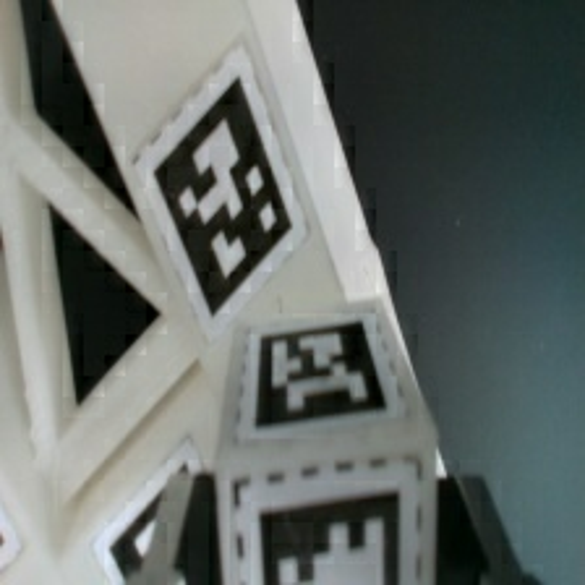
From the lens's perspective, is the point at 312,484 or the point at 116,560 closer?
the point at 312,484

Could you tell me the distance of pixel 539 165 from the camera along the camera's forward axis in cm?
15.2

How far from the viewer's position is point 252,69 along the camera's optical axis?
3.19 inches

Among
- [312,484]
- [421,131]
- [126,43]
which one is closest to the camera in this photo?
[312,484]

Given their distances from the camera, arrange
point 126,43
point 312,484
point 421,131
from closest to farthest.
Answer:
1. point 312,484
2. point 126,43
3. point 421,131

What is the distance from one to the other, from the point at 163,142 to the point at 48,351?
0.129ft

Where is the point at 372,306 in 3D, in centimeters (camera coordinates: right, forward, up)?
(1.6, 8.5, -0.2)

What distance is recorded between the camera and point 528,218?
0.510 feet

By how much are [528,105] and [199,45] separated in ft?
0.399

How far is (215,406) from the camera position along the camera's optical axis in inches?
3.59

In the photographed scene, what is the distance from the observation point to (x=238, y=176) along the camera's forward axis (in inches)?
3.30

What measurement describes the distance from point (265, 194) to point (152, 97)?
2.4cm

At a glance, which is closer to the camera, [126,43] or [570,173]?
[126,43]

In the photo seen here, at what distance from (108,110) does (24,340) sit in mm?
36

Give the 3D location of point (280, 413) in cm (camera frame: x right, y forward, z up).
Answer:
(-0.2, 6.4, -1.1)

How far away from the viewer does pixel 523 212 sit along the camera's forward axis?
0.508 feet

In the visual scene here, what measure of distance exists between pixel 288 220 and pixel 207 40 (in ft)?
0.083

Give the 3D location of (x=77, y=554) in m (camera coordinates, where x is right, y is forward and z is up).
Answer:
(-0.049, 0.093, -0.034)

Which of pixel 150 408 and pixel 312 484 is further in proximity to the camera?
pixel 150 408

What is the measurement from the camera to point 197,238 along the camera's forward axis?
0.085 metres

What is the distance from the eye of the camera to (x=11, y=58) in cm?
8.7

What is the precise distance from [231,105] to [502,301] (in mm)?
122

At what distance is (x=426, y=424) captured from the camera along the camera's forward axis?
63 mm
